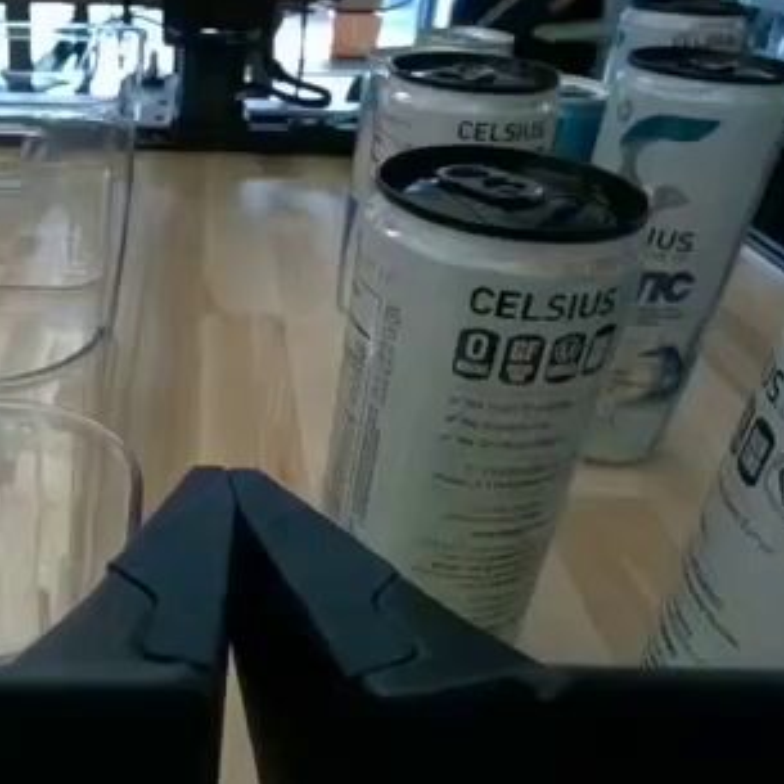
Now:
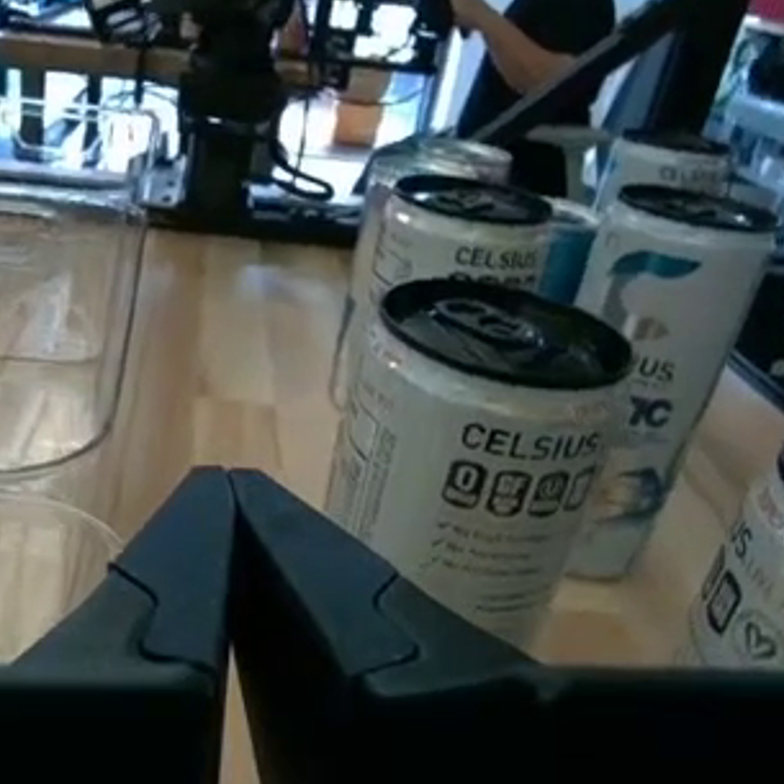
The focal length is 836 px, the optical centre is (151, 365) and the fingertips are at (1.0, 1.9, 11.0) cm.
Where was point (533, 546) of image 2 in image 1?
[551, 415]
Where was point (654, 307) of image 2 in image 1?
[671, 174]
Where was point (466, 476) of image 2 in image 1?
[477, 345]
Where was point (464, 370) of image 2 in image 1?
[470, 231]
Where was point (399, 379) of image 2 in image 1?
[401, 248]
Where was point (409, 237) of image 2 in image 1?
[409, 117]
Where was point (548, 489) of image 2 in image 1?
[564, 352]
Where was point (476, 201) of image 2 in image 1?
[478, 74]
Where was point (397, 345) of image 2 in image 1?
[397, 213]
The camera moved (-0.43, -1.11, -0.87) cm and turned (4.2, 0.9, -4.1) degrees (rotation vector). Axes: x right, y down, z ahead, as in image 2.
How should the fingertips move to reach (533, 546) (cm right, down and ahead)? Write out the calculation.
Same point in image 1: (551, 415)
Lens distortion: small
Corrected for the turn = (551, 415) rotated by (-4.2, -0.9, 4.1) degrees = (531, 504)
Parallax in y = 504 - 546 = -42 px
Pixels from centre = 504 - 365 = 139 px
Depth = (focal length * move down - pixels from centre * move ahead) / parallax = (836 * (-1.11) - 139 * (-0.87)) / (-42) = (-927.96 - (-120.93)) / (-42) = -807.03 / (-42) = 19.2 cm
Right of the camera = (x - centre x) * depth / focal length = (533 - 151) * 19.2 / 836 = 8.8 cm
Down from the camera = (y - centre y) * depth / focal length = (546 - 365) * 19.2 / 836 = 4.2 cm
From the fingertips = (right, down, depth) - fingertips = (8.8, 4.2, 19.2) - (1.0, 1.9, 11.0) = (7.8, 2.3, 8.2) cm
Between the fingers? no
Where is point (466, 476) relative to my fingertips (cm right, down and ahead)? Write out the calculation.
Same point in image 1: (477, 345)
Lens distortion: small
Corrected for the turn = (477, 345) rotated by (-4.2, -0.9, 4.1) degrees = (461, 429)
Parallax in y = 429 - 476 = -47 px
Pixels from centre = 429 - 365 = 64 px
Depth = (focal length * move down - pixels from centre * move ahead) / parallax = (836 * (-1.11) - 64 * (-0.87)) / (-47) = (-927.96 - (-55.68)) / (-47) = -872.28 / (-47) = 18.6 cm
Right of the camera = (x - centre x) * depth / focal length = (466 - 151) * 18.6 / 836 = 7.0 cm
Down from the camera = (y - centre y) * depth / focal length = (476 - 365) * 18.6 / 836 = 2.5 cm
From the fingertips = (right, down, depth) - fingertips = (7.0, 2.5, 18.6) - (1.0, 1.9, 11.0) = (6.0, 0.6, 7.6) cm
Between the fingers? no
